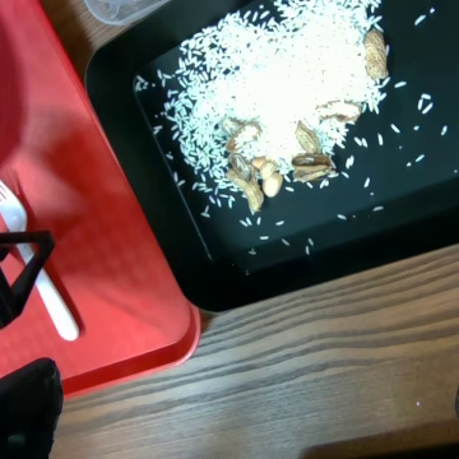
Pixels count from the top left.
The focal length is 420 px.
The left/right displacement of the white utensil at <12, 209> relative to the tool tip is 0.210 m to the left.
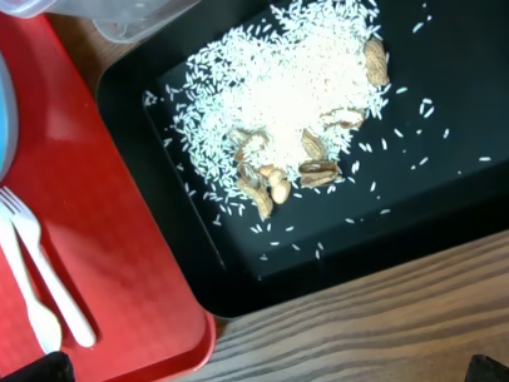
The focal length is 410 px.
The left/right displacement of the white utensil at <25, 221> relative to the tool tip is 0.212 m to the left.
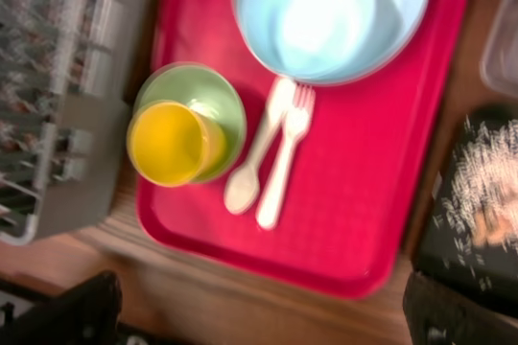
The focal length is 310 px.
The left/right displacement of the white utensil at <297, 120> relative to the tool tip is 0.037 m to the right.
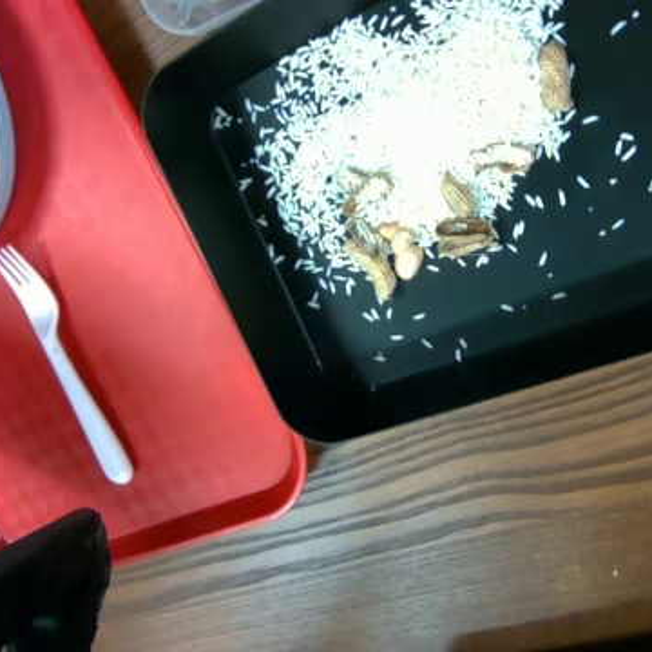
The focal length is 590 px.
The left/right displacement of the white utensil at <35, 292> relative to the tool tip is 0.211 m to the left.
